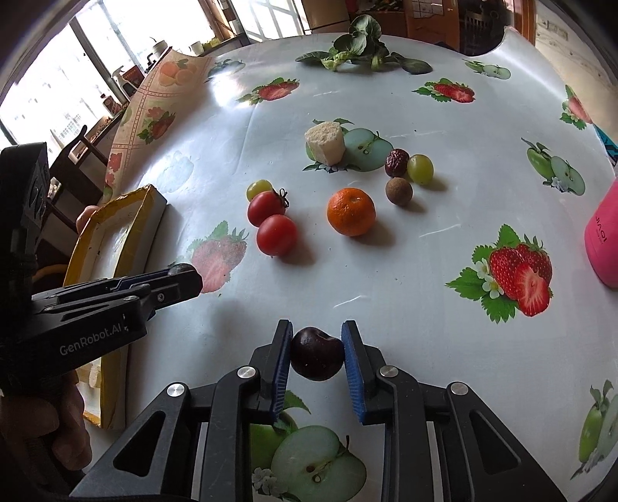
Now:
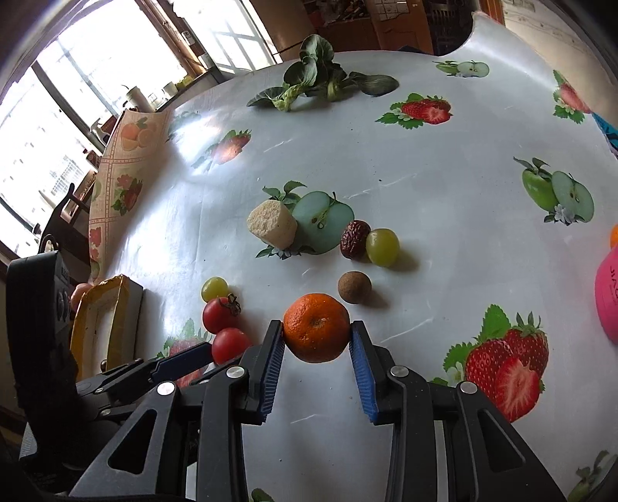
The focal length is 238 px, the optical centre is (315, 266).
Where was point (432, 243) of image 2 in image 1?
[457, 176]
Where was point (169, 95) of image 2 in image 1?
[195, 53]
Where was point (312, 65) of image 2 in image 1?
[361, 38]
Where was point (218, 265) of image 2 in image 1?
[260, 176]
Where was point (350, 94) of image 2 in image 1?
[390, 68]
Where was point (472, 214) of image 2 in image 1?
[488, 165]
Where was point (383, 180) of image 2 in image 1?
[418, 131]
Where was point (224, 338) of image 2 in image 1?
[272, 223]
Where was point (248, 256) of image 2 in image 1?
[295, 169]
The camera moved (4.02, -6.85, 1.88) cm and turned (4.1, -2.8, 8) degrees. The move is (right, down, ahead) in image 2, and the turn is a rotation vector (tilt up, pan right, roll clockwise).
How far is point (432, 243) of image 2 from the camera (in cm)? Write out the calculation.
In image 1: (457, 176)
Lens distortion: too large to triangulate
Depth ≈ 15.5 cm
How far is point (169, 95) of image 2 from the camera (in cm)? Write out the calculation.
In image 1: (195, 53)
Lens distortion: too large to triangulate
Depth ≈ 98.6 cm
